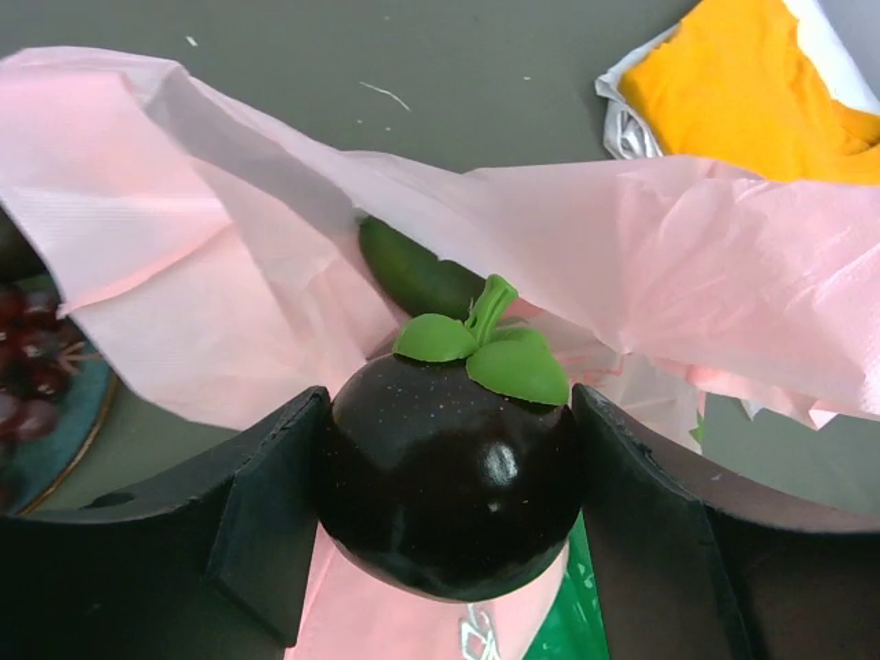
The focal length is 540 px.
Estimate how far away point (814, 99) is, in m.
0.480
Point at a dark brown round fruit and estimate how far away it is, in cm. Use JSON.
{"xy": [447, 480], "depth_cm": 10.8}
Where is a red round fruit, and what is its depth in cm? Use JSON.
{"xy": [37, 420], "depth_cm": 26.2}
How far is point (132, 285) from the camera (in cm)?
17.7
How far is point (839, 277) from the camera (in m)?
0.147
